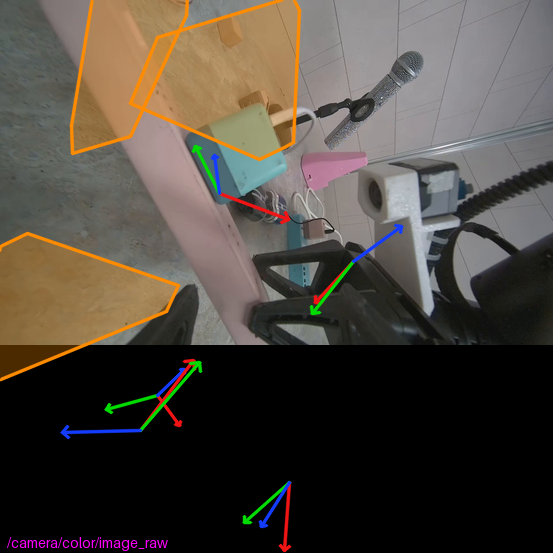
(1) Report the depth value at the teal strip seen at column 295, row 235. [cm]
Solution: Roughly 42.3 cm.
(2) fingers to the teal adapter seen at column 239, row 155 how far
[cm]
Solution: Roughly 6.4 cm.
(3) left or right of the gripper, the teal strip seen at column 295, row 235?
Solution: Right.
